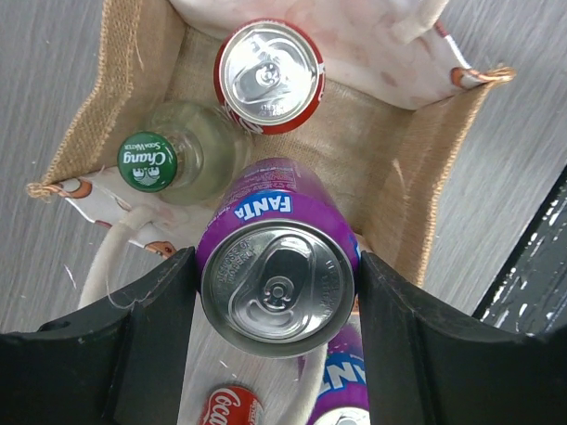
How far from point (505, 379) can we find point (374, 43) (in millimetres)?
223

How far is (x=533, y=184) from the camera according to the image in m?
0.324

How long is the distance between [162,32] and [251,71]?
70mm

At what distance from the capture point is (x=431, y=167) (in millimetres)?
187

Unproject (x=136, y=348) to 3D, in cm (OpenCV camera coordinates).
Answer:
(-3.4, 3.1, 8.2)

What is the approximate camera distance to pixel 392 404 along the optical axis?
94 mm

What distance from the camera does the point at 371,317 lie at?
0.378 feet

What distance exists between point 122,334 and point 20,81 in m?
0.336

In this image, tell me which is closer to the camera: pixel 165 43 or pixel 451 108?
pixel 451 108

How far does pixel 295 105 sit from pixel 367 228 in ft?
0.459

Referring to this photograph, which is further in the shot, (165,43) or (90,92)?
(90,92)

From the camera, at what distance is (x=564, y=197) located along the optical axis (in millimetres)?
326

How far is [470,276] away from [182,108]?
0.299 m

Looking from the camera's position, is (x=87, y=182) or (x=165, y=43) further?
(x=165, y=43)

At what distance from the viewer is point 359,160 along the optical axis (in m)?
0.319

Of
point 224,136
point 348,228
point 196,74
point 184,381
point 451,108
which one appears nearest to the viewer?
point 348,228

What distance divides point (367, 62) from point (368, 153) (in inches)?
3.19

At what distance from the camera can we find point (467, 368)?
0.057m

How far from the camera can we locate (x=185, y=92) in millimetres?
311

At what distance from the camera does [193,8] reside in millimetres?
231

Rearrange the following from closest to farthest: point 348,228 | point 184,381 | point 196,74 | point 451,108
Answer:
point 348,228 → point 451,108 → point 196,74 → point 184,381

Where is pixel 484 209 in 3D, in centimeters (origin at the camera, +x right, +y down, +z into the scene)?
(18.3, -0.3, 33.0)

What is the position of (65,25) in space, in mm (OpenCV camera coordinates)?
(-182, -157, 301)
